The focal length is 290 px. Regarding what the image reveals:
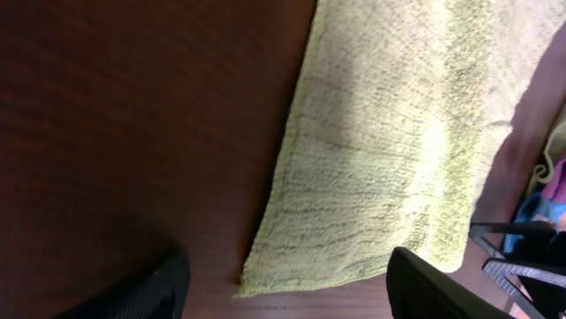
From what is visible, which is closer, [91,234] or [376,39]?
[91,234]

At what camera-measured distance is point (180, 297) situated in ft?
0.299

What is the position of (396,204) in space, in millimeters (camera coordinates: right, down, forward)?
(70, 28, 180)

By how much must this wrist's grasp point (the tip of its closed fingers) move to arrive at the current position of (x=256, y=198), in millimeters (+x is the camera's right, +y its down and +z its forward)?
(-10, -19, 14)

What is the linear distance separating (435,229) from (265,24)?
209mm

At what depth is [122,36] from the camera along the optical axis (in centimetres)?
6.7

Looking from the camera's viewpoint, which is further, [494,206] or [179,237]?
[494,206]

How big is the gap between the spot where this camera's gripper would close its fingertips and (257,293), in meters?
0.039

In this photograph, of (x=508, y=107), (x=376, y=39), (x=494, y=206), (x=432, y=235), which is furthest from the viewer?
(x=494, y=206)

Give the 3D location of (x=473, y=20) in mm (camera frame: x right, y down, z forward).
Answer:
(110, -81, 165)

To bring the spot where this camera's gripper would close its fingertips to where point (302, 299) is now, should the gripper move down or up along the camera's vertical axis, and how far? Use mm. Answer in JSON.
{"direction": "down", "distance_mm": 41}

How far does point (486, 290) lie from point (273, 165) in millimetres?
565

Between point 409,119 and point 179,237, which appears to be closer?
point 179,237

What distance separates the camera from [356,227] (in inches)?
6.26

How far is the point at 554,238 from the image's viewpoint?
0.937 feet

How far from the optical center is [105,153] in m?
0.072

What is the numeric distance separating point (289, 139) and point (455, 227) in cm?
18.9

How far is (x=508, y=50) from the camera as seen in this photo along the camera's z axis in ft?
0.738

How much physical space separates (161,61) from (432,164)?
18.0 cm

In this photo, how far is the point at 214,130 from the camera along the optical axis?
3.53 inches

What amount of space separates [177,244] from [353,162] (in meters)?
0.088

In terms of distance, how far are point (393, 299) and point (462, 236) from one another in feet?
0.599

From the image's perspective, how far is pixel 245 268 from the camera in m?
0.114

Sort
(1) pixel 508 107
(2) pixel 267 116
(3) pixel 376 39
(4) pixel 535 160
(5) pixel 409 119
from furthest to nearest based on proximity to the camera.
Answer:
(4) pixel 535 160
(1) pixel 508 107
(5) pixel 409 119
(3) pixel 376 39
(2) pixel 267 116

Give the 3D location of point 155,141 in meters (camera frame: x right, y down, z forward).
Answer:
(-0.036, -0.005, 0.079)

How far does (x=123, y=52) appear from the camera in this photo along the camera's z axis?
2.67 inches

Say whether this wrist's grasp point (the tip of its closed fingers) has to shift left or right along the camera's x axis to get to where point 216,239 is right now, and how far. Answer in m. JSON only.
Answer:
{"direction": "left", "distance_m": 0.024}
